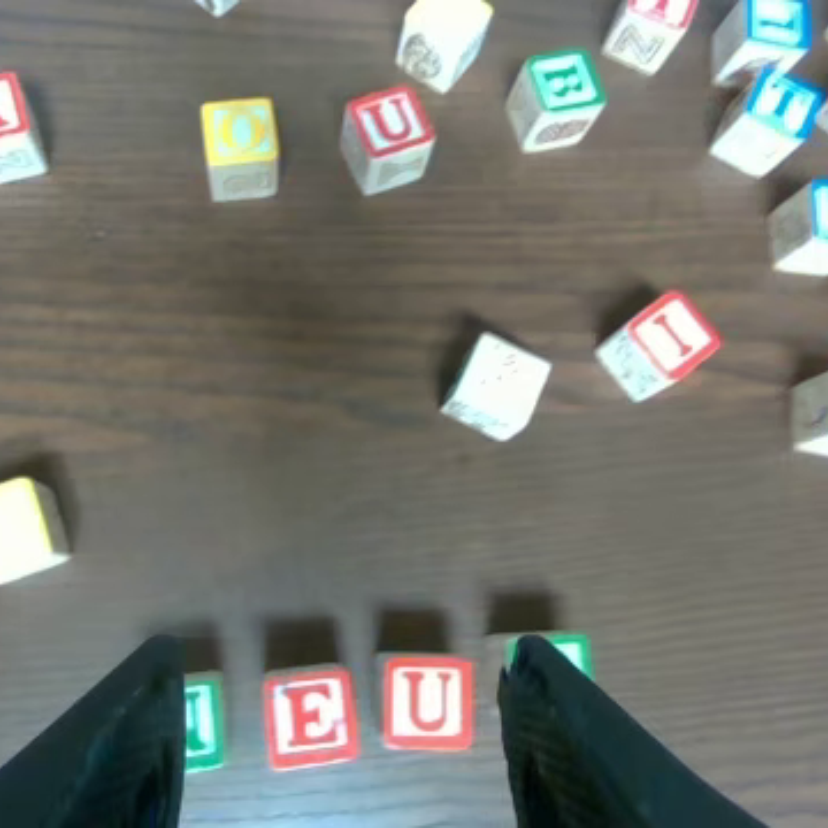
[request] Which side of the frame should the arm head for if it wants to touch the green-edged block at (203, 686): left or right? Format: JSON
[reply] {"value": "left"}
[request] To put the green-edged block at (203, 686) on the opposite side of the yellow-faced cube at (3, 520) in the camera's view, should it be moved left or right? Format: JSON
[reply] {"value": "left"}
[request] The green-lettered cube at (555, 100) should sit in the middle of the final image. Trimming is not allowed, only adding canvas: which side, left or right? Format: JSON
[reply] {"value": "right"}
[request] From the camera's view, which of left or right makes the statement 'the yellow-faced cube at (3, 520) lies to the ___ of the yellow block at (238, 125)' true? Format: JSON
[reply] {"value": "left"}
[request] Should a person facing the camera turn right to look at the yellow block at (238, 125)? Format: JSON
[reply] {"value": "yes"}
[request] In standard image coordinates, where y grows downward, which of the yellow-faced cube at (3, 520) or the green-edged block at (203, 686) has the smaller y value? Format: JSON
[reply] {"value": "the yellow-faced cube"}
